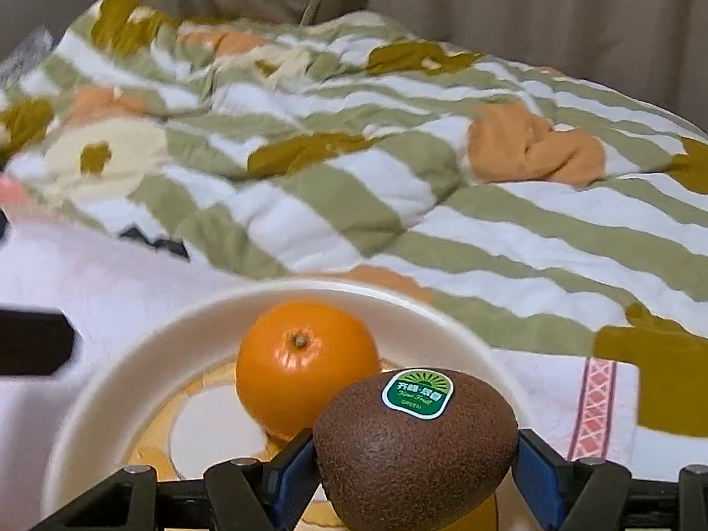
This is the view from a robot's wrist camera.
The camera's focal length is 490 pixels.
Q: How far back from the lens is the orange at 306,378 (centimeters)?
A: That's 17.5 centimeters.
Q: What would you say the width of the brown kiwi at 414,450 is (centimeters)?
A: My estimate is 5.5 centimeters.
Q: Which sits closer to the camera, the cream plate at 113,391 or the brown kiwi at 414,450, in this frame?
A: The brown kiwi.
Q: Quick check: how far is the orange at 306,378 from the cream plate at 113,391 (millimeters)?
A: 93 millimeters or so.
